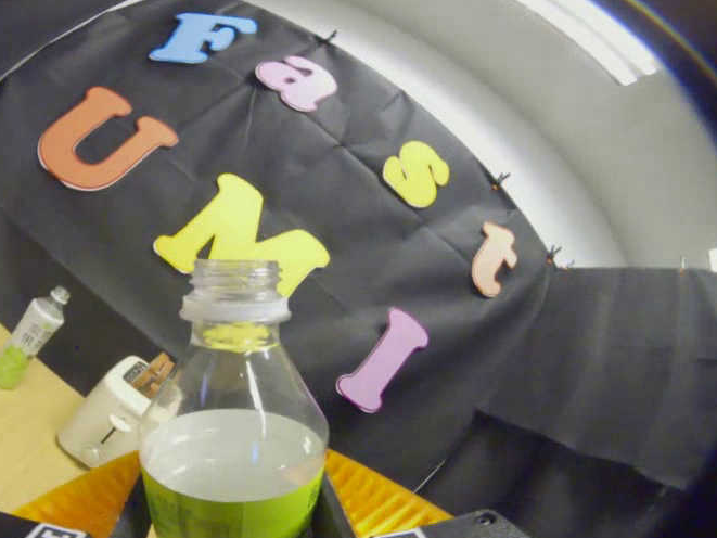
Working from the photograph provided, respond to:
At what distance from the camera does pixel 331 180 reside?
0.88 metres

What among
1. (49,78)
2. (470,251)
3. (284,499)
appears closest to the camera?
(284,499)

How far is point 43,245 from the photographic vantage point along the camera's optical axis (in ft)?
1.72

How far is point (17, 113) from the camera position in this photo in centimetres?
47.5

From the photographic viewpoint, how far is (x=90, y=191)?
59.1 centimetres

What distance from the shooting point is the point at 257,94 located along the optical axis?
817 millimetres

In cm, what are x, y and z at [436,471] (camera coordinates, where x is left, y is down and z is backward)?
(-30.0, 67.1, -88.6)

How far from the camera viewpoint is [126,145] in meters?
0.64

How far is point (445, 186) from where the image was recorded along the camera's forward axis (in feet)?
3.52

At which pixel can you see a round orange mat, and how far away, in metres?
(370,498), 0.091 metres

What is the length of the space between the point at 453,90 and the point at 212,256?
108.1 cm

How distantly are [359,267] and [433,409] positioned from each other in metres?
0.52

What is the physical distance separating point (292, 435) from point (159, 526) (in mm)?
64

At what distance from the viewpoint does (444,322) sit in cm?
98.7

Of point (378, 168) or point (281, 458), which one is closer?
point (281, 458)

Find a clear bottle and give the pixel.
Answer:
(232, 455)

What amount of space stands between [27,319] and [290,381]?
0.49 meters

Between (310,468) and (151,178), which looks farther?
(151,178)

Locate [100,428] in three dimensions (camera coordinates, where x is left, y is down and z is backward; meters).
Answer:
(0.335, 0.251, -0.329)
